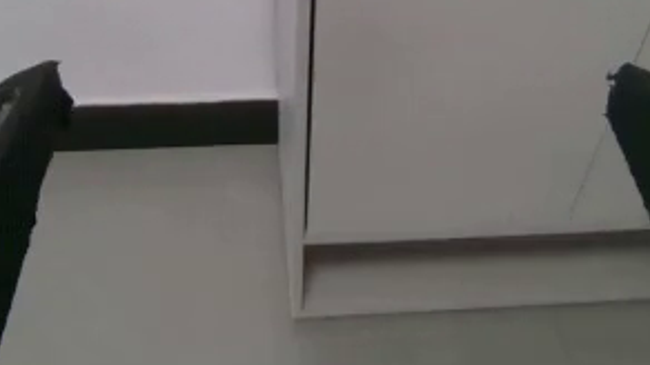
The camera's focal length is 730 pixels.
**Question:** Measure the straight-line distance from pixel (452,136) to pixel (635,237). Give it in centimeters. No need to be exact.
**Answer:** approx 38 centimetres

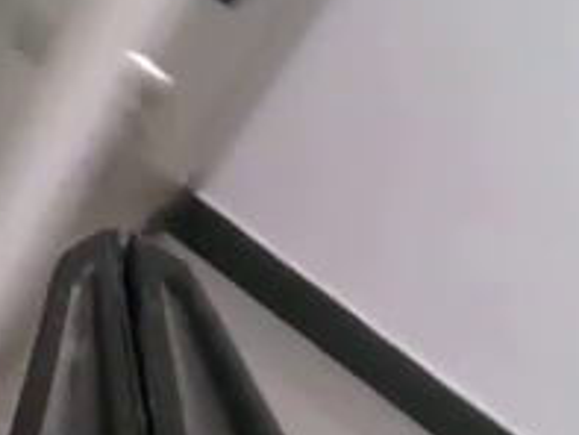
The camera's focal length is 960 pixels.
**Question:** Measure the straight-line distance from pixel (265,148) to pixel (342,198). Give it in centimeters. No need to be exact.
**Answer:** approx 11 centimetres

